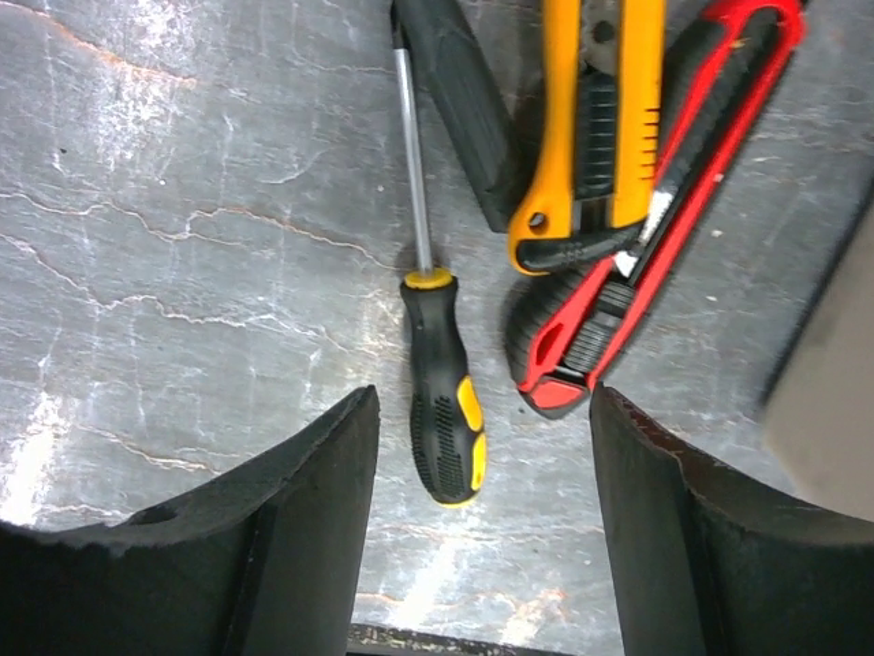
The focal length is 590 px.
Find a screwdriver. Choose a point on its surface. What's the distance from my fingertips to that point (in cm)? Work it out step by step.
Where the fingertips would meet: at (484, 403), depth ~ 14.9 cm
Screwdriver: at (448, 440), depth ~ 19.0 cm
Forward = object depth - fingertip depth = 19.0 - 14.9 = 4.1 cm
Right of the fingertips ~ -1.2 cm
Down from the fingertips ~ 1.7 cm
Distance = sqrt(forward**2 + right**2 + down**2) = sqrt(4.1**2 + (-1.2)**2 + 1.7**2) = 4.6 cm
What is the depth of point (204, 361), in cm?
18.5
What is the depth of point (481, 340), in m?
0.20
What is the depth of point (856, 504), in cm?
19.1
